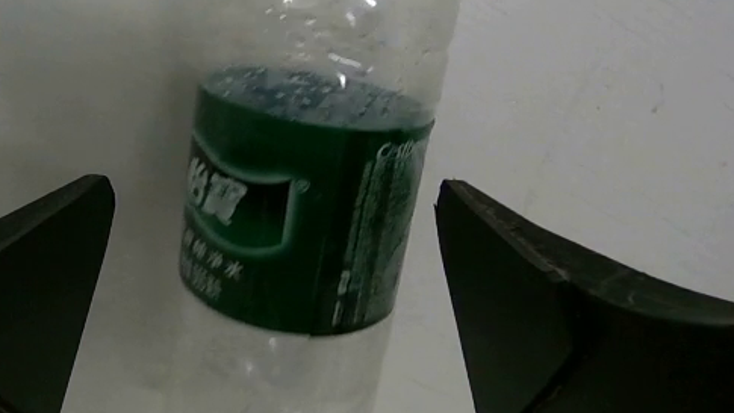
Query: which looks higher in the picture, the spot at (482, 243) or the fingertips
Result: the fingertips
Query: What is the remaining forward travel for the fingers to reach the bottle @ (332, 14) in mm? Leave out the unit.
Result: 57
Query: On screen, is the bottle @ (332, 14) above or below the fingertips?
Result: above
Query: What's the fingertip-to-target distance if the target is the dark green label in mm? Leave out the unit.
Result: 14
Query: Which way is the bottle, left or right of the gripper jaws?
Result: right
